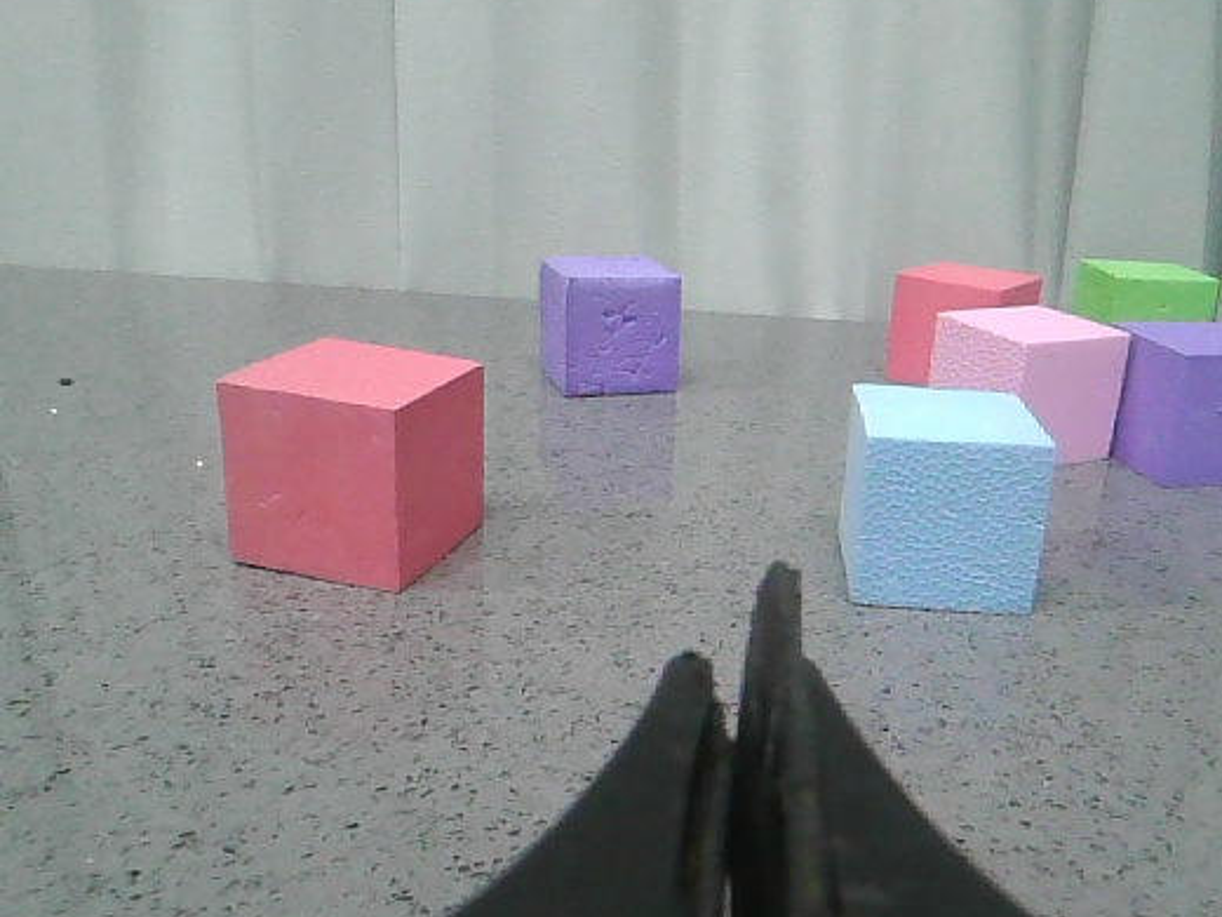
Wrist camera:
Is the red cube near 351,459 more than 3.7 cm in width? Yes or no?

yes

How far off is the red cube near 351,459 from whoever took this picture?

roughly 0.350 m

